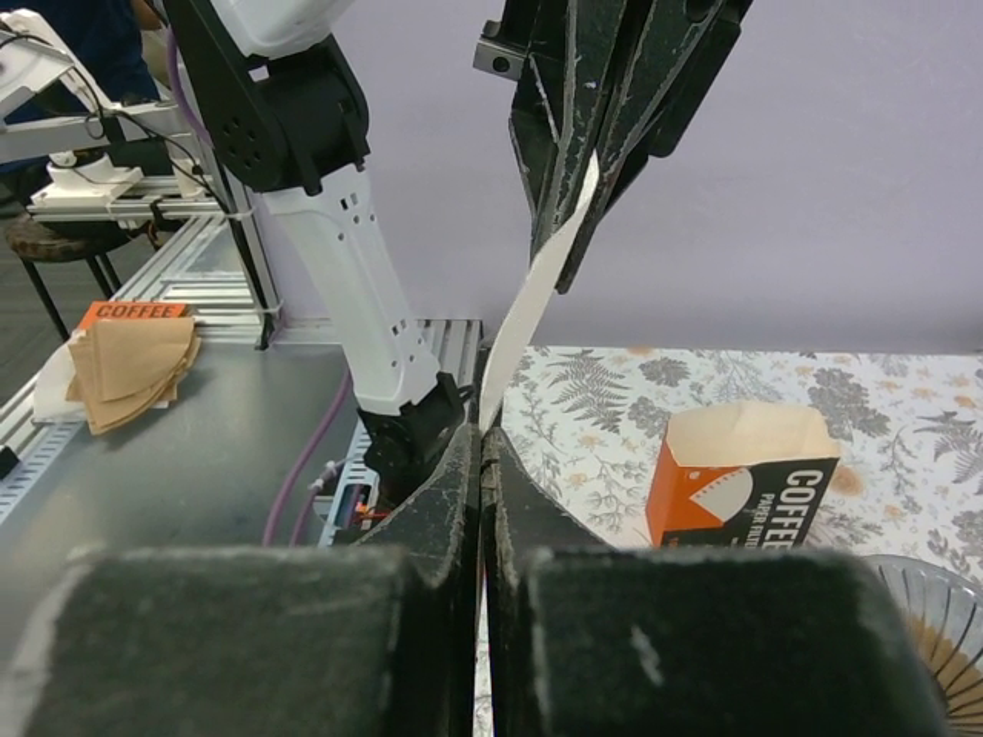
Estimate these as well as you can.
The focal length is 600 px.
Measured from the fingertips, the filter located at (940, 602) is 36 centimeters away.
